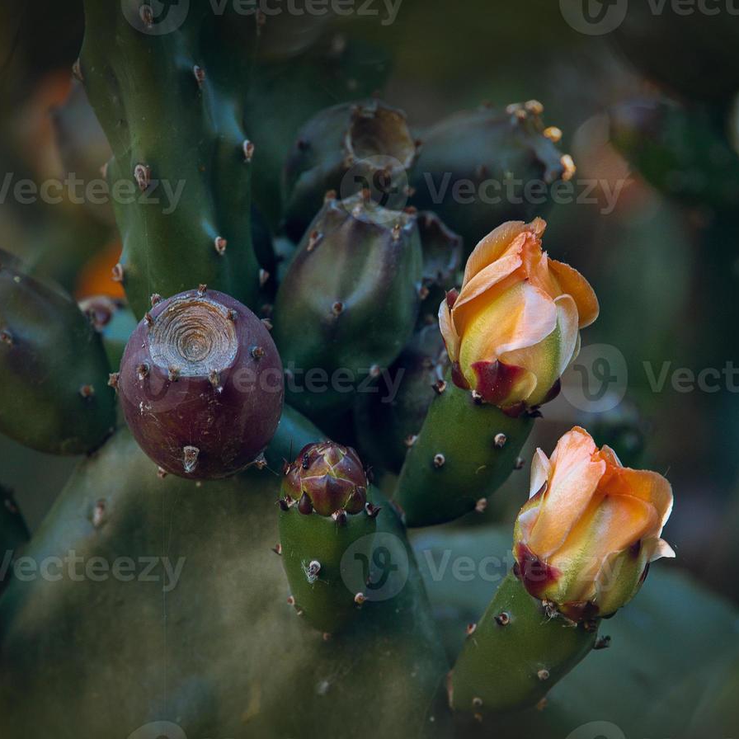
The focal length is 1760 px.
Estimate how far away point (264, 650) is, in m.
0.433
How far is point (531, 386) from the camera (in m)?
0.391
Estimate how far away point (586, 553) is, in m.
0.374
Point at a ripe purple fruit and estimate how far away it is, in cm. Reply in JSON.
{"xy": [201, 384], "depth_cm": 37.8}
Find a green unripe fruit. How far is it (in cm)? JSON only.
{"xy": [21, 354], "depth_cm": 42.2}
